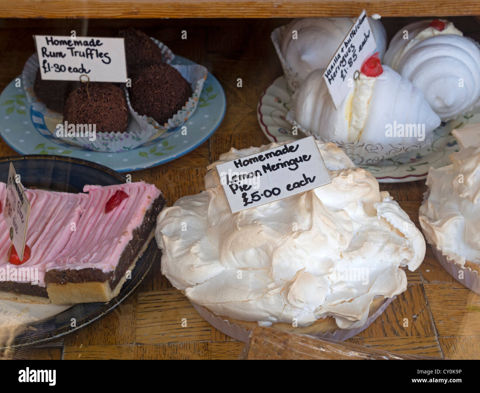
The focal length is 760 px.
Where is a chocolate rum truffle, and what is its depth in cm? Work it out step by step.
Position in the image: (98, 107)
Endpoints: (65, 102), (127, 113)
Size in pixels = √((127 - 65)² + (113 - 102)²) = 63 px
True size ≈ 4.7 cm
Distance from the camera = focal length × true size / size in pixels = 760 × 4.7 / 63 = 56.7 cm
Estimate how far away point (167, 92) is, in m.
0.583
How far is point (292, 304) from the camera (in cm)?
41.3
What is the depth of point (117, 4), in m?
0.478
